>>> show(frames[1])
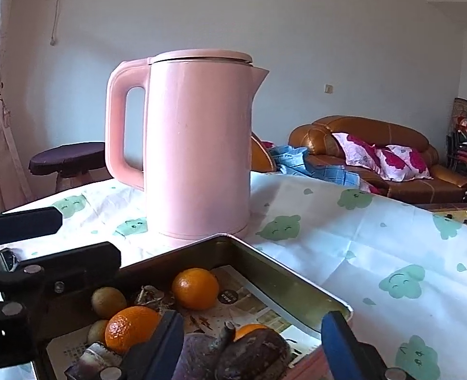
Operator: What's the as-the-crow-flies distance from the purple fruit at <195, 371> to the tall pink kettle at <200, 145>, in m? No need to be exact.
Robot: 0.23 meters
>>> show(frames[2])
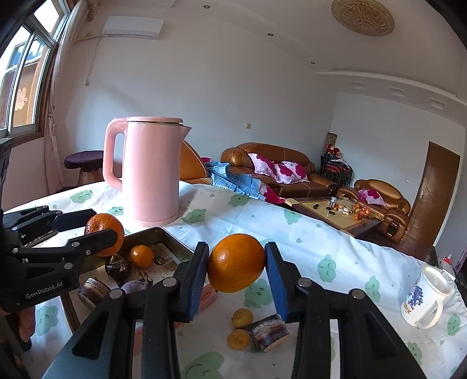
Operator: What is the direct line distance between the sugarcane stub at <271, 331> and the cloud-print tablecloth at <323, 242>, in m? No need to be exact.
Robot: 0.26 meters
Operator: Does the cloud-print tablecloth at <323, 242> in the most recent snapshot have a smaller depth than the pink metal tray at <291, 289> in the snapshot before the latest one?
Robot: nope
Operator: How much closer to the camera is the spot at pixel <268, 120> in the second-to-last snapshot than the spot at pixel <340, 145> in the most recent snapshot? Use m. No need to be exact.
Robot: 1.25 meters
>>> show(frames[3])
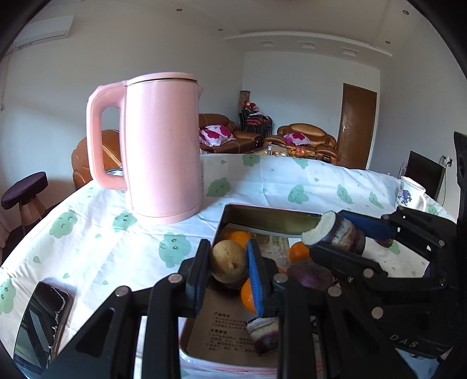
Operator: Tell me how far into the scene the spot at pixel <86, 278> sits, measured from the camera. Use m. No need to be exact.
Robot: 0.15 meters
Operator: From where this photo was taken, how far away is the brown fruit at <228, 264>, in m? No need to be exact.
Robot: 0.10 meters
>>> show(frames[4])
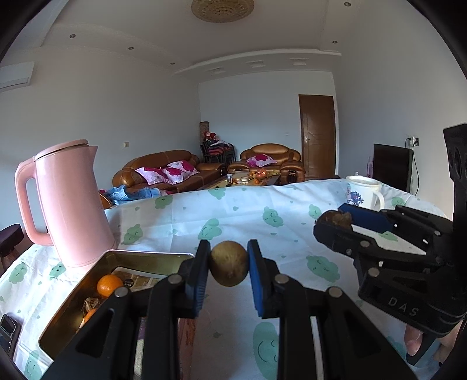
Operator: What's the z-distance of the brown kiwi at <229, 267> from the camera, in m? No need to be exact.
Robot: 0.10 meters
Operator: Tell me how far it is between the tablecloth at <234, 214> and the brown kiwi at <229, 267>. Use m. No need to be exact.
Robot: 0.31 meters
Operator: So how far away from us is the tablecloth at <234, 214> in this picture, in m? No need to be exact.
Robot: 0.41 meters
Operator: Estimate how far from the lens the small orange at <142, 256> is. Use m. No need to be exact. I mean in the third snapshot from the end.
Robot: 0.24 meters
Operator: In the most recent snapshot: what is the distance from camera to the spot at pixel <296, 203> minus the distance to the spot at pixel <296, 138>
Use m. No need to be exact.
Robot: -3.44 meters
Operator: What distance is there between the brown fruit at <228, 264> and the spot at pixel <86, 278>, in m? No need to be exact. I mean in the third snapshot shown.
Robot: 0.19 meters
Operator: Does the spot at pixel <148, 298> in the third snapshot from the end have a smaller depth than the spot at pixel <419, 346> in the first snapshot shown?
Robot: yep
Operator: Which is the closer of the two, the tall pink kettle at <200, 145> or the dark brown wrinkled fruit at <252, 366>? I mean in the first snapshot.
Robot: the dark brown wrinkled fruit
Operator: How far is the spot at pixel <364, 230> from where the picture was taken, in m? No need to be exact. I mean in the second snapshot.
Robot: 1.38 meters
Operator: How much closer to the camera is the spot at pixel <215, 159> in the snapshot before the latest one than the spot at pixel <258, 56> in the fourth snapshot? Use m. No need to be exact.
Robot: 2.41 meters
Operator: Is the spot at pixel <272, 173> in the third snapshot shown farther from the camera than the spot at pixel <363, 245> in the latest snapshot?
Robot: yep
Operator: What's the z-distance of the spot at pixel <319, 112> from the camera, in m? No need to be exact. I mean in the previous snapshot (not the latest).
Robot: 3.44 meters
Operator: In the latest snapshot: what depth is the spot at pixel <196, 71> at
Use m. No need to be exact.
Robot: 3.45 meters
